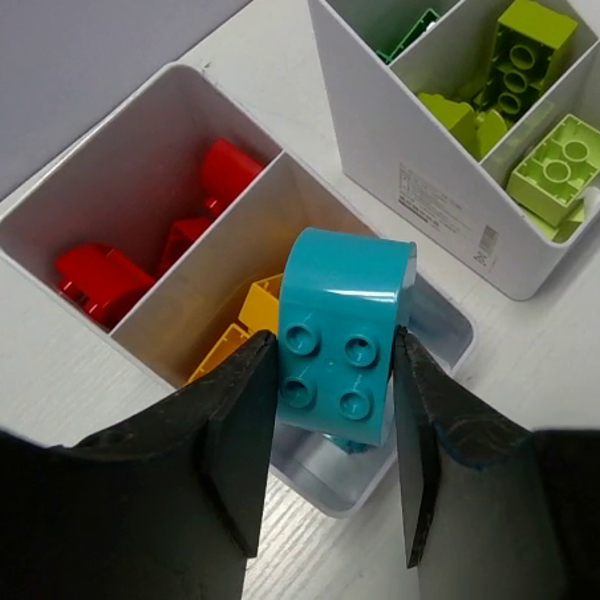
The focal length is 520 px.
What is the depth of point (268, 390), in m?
0.126
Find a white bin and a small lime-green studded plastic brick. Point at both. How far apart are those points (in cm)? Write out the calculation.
White bin: at (396, 148), depth ≈ 25.3 cm
Small lime-green studded plastic brick: at (548, 181), depth ≈ 25.3 cm
Offset in the image plane ≈ 7.6 cm
Depth offset = 25.3 - 25.3 = 0.0 cm
Straight-line distance = sqrt(offset in the image plane^2 + depth offset^2) = sqrt(7.6^2 + 0.0^2) = 7.6 cm
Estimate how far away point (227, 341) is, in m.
0.223
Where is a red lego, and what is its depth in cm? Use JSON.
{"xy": [101, 280], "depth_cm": 18.8}
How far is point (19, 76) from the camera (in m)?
0.304
